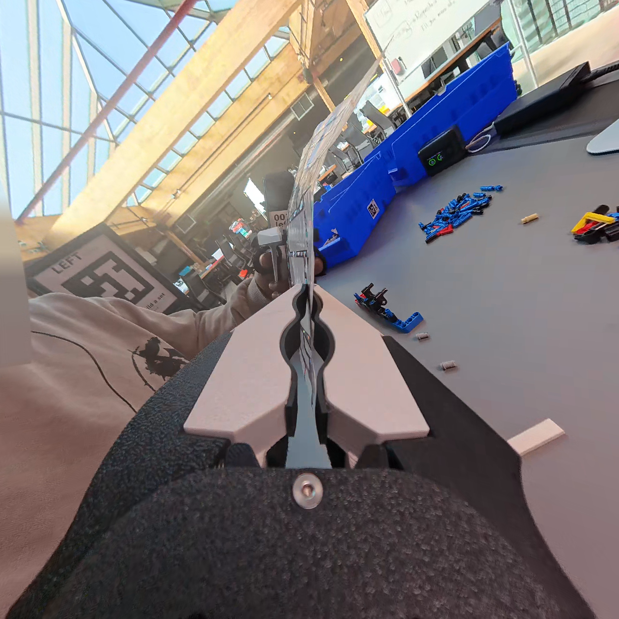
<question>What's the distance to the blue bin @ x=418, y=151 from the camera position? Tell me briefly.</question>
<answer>Its depth is about 0.54 metres.</answer>
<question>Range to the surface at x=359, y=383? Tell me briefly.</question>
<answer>Depth: 0.08 metres.</answer>
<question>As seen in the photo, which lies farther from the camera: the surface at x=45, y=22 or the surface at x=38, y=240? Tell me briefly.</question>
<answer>It's the surface at x=38, y=240.</answer>
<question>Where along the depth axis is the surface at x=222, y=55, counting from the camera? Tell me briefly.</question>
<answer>Its depth is about 4.30 metres.</answer>
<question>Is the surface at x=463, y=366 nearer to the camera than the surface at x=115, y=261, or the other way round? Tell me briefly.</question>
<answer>That's the surface at x=463, y=366.</answer>
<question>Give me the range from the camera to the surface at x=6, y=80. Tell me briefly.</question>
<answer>About 3.96 metres.</answer>
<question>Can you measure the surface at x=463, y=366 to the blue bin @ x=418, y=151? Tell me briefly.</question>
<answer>They're about 0.52 metres apart.</answer>
